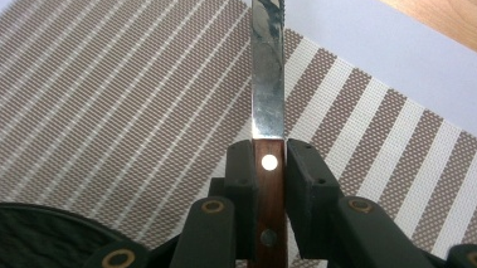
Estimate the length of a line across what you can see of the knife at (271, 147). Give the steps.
Physical size: about 1.1 cm
Edges: (253, 147), (283, 147)
Apparent size = 283 - 253 = 30 px
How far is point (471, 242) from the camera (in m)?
0.136
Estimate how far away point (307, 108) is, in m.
0.148
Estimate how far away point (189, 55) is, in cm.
15.3
